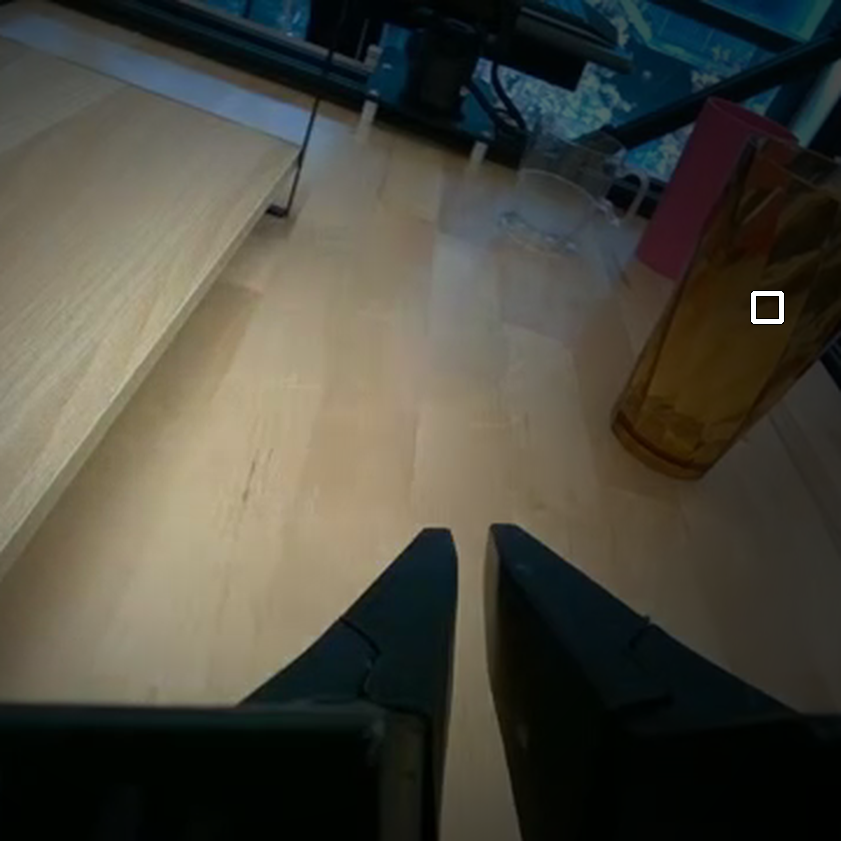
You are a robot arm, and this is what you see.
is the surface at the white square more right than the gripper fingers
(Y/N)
Y
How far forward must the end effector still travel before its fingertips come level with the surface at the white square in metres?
0.25 m
